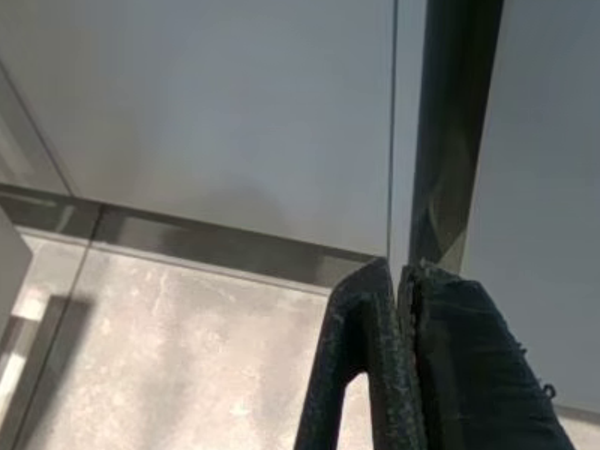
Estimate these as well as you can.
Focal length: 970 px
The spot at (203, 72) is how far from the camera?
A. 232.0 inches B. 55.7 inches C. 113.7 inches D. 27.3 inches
D
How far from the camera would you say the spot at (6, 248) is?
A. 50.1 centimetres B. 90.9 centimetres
B
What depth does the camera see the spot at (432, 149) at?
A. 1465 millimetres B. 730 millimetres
B
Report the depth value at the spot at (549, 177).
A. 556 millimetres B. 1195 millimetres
A
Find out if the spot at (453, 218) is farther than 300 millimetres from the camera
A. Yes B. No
A
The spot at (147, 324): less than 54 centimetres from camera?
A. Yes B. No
B
